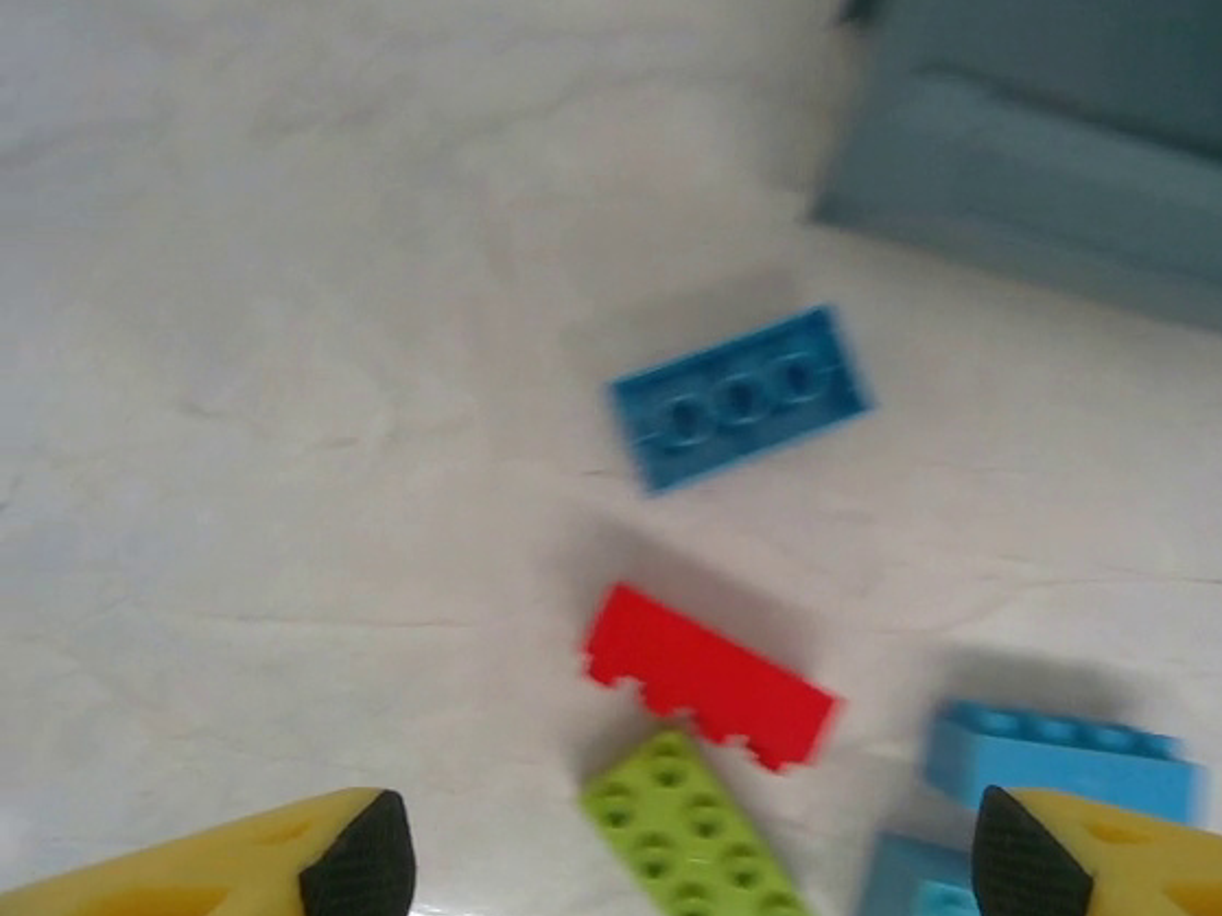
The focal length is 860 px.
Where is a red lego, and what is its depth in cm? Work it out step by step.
Pixel: (709, 678)
Edge pixels: (592, 623), (821, 742)
Apparent size = √((821 - 592)² + (742 - 623)²) = 258 px
Actual size ≈ 6.4 cm
Depth = focal length · actual size / apparent size = 860 · 6.4 / 258 = 21.3 cm
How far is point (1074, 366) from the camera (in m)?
0.26
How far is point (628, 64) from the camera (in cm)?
24.8
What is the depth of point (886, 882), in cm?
22.6
